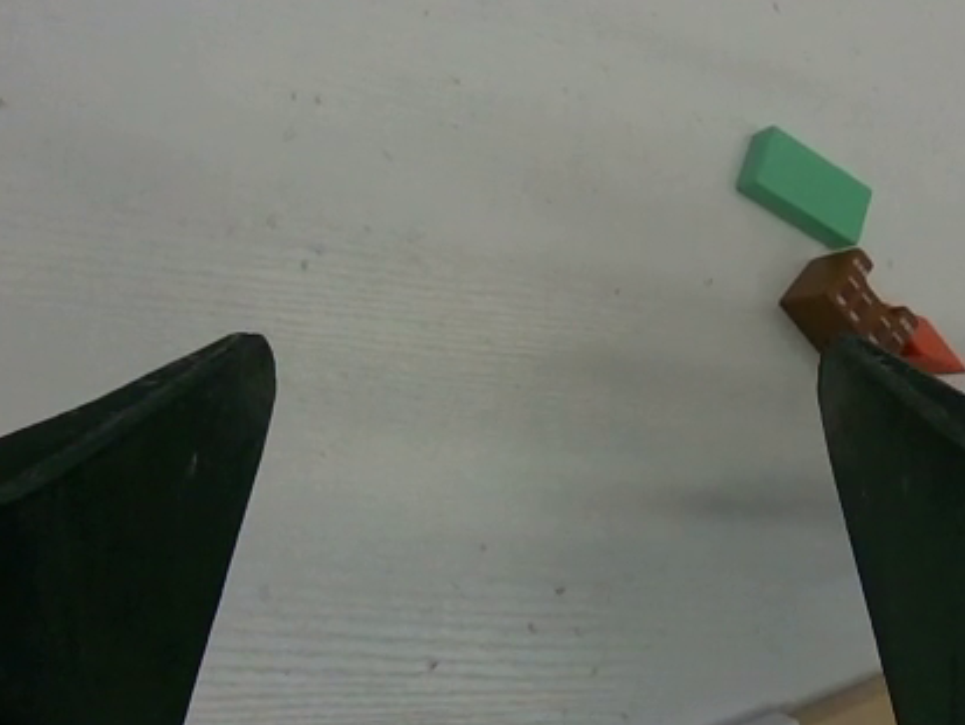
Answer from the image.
Q: What does the green block at (809, 192) measure across?
A: roughly 3.3cm
Q: Compute the depth of the green block at (809, 192) in camera coordinates.
A: roughly 39.6cm
